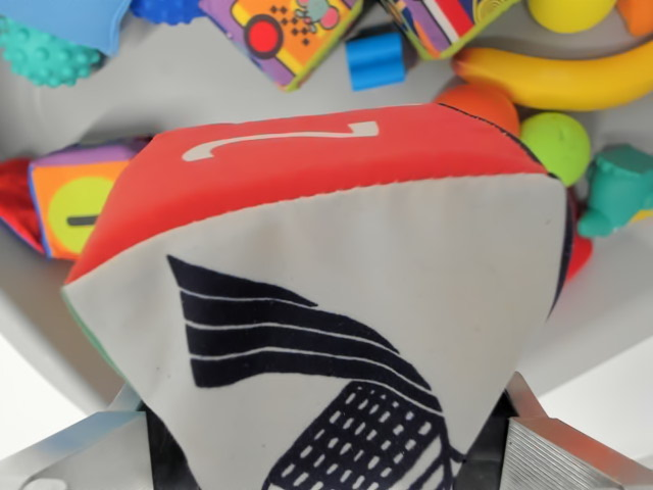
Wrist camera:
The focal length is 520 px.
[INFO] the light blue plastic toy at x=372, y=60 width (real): 41 mm.
